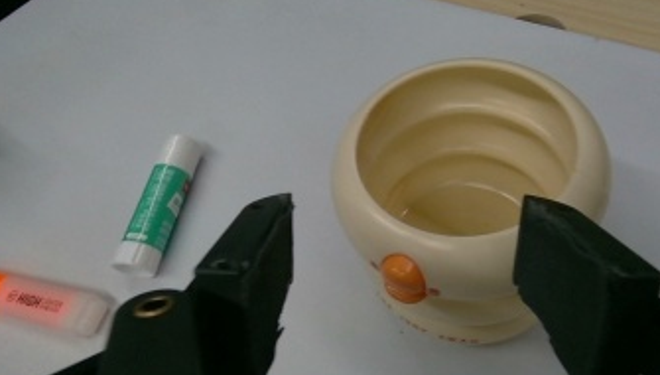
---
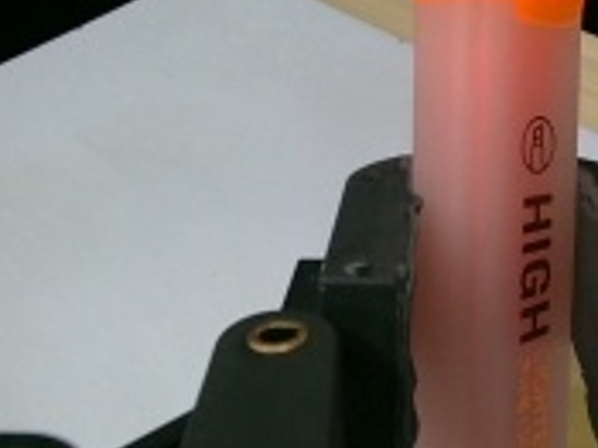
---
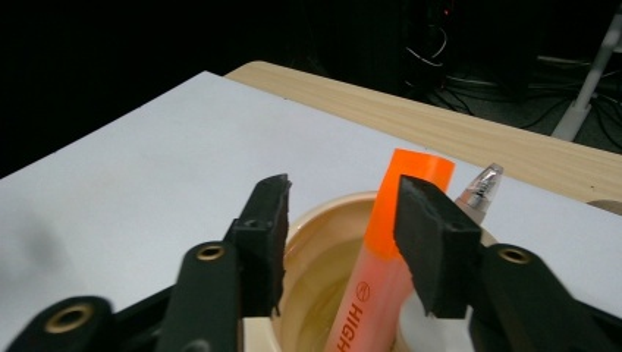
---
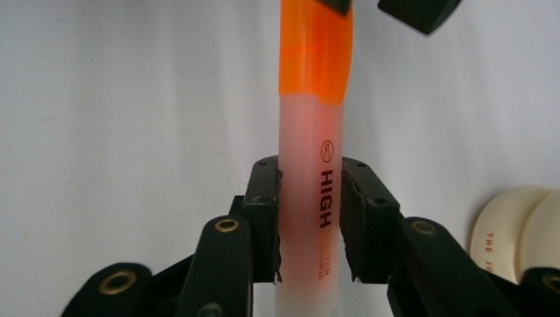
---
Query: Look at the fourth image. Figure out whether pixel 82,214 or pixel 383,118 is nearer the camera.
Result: pixel 82,214
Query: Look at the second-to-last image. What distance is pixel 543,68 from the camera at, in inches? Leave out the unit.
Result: 59
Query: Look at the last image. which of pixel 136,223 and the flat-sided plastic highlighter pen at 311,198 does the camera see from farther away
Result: pixel 136,223
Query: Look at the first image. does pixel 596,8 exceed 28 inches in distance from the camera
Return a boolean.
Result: false
